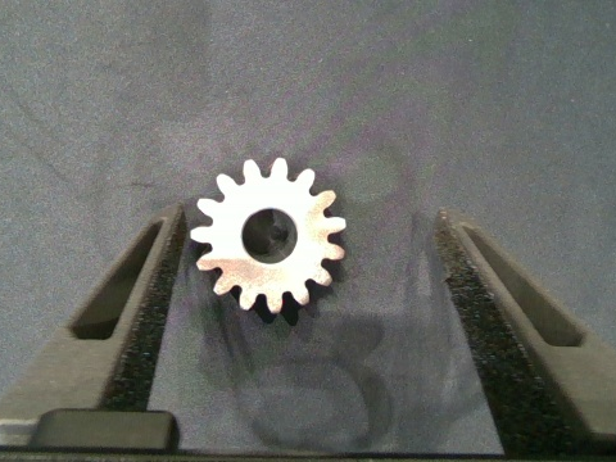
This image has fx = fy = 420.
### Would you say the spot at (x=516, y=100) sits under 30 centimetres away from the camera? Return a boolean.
true

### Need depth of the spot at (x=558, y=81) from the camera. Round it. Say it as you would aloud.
fifteen centimetres

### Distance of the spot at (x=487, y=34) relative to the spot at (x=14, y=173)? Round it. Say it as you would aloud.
sixteen centimetres

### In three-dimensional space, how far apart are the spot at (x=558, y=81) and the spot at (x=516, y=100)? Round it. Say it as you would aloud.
two centimetres

